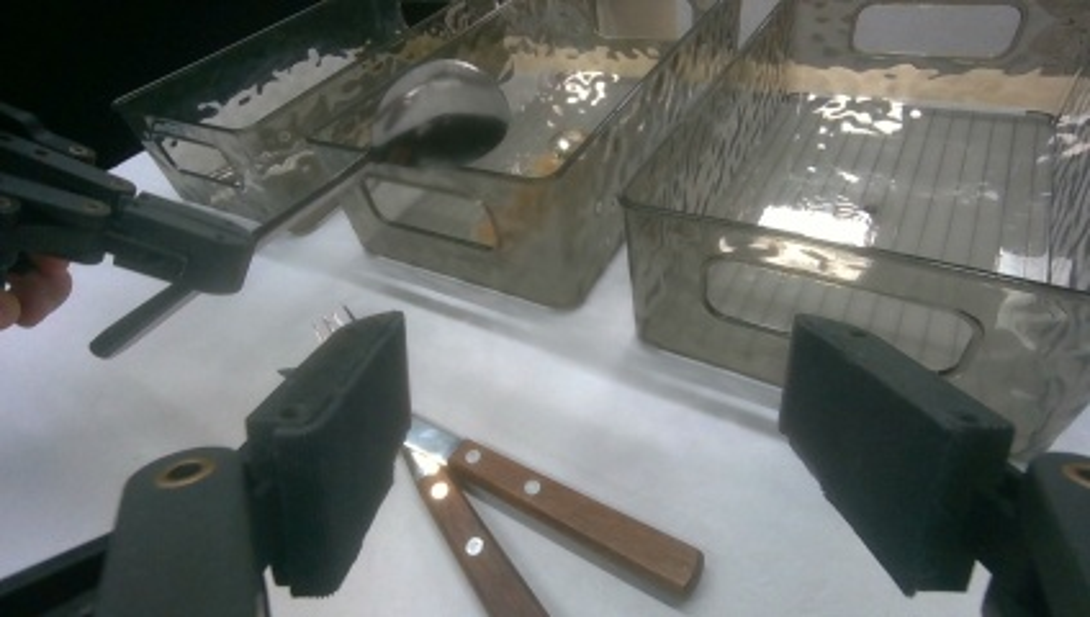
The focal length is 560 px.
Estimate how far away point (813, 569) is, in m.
0.17
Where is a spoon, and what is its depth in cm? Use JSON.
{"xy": [440, 122], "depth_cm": 25.0}
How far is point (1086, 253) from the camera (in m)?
0.21
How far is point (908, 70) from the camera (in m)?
0.35
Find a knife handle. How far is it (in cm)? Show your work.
Location: (625, 541)
Endpoints: (452, 455), (698, 578)
Size in the image = sqrt((698 - 452)^2 + (578 - 455)^2) = 275 px
True size ≈ 9.6 cm
Depth = focal length * true size / size in the image = 560 * 9.6 / 275 = 19.5 cm
